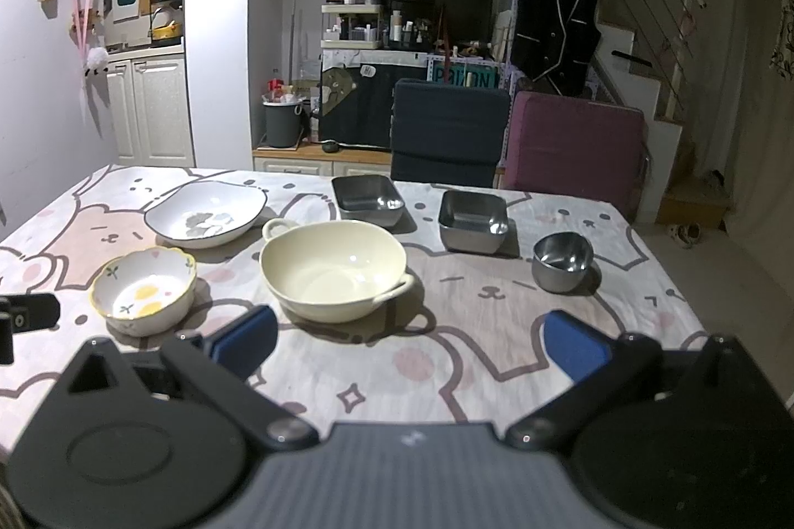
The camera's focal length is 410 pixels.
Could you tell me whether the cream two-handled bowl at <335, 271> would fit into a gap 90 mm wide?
No
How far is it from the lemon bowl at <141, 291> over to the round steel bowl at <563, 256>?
Roughly 611 mm
